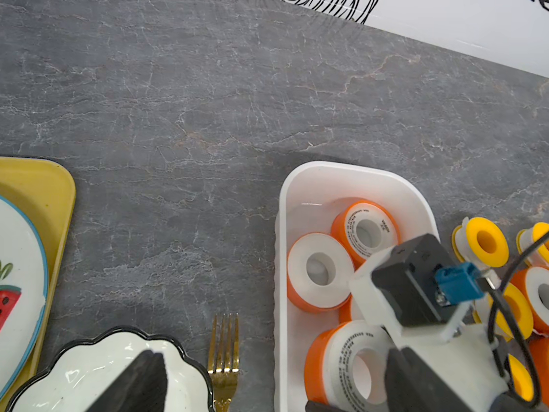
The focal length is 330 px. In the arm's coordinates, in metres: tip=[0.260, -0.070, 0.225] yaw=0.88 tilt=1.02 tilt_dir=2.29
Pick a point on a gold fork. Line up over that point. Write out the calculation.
Gold fork: at (224, 349)
Going straight down, the gripper lands at: (212, 374)
Gap right in the image ≈ 0.013 m
Gap up in the image ≈ 0.019 m
Image right, in the arm's axes = (cos(yaw), sin(yaw)) = (cos(0.88), sin(0.88)) = (0.637, 0.771)
Image up, in the arm's axes = (-sin(yaw), cos(yaw)) = (-0.771, 0.637)
Move = gap right · image right + gap up · image up = 0.013 · (0.637, 0.771) + 0.019 · (-0.771, 0.637) = (-0.006, 0.022) m
Target = tip + move = (0.260, -0.070) + (-0.006, 0.022) = (0.254, -0.048) m
Length of the move = √((-0.006)² + 0.022²) = 0.023 m
Already lined up (within 0.02 m)? 0.023 ≥ 0.02, so no
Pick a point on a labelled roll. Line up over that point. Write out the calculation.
Labelled roll: at (321, 270)
Going straight down, the gripper lands at: (212, 374)
Gap right in the image ≈ 0.104 m
Gap up in the image ≈ 0.087 m
Image right, in the arm's axes = (cos(yaw), sin(yaw)) = (cos(0.88), sin(0.88)) = (0.637, 0.771)
Image up, in the arm's axes = (-sin(yaw), cos(yaw)) = (-0.771, 0.637)
Move = gap right · image right + gap up · image up = 0.104 · (0.637, 0.771) + 0.087 · (-0.771, 0.637) = (-0.001, 0.136) m
Target = tip + move = (0.260, -0.070) + (-0.001, 0.136) = (0.259, 0.066) m
Length of the move = √((-0.001)² + 0.136²) = 0.136 m
Already lined up (within 0.02 m)? 0.136 ≥ 0.02, so no
